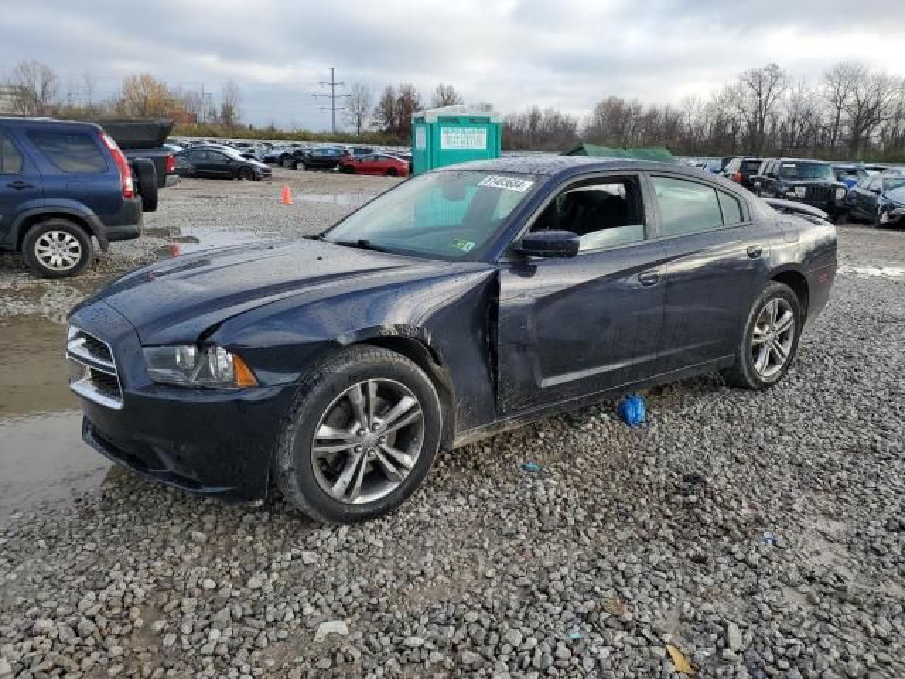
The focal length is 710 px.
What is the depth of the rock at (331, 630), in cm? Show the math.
Opposite edges: (315, 634), (348, 625)
Real size ≈ 11.7 cm
Size in the image = √((348 - 315)² + (634 - 625)²) = 34 px
Depth = focal length × real size / size in the image = 710 × 11.7 / 34 = 244.3 cm
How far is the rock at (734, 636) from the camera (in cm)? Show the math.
Opposite edges: (734, 623), (734, 651)
Real size ≈ 9.7 cm
Size in the image = 651 - 623 = 28 px
Depth = focal length × real size / size in the image = 710 × 9.7 / 28 = 246.0 cm
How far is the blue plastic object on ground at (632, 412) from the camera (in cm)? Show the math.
Opposite edges: (633, 394), (633, 426)
Real size ≈ 19.9 cm
Size in the image = 426 - 394 = 32 px
Depth = focal length × real size / size in the image = 710 × 19.9 / 32 = 441.5 cm
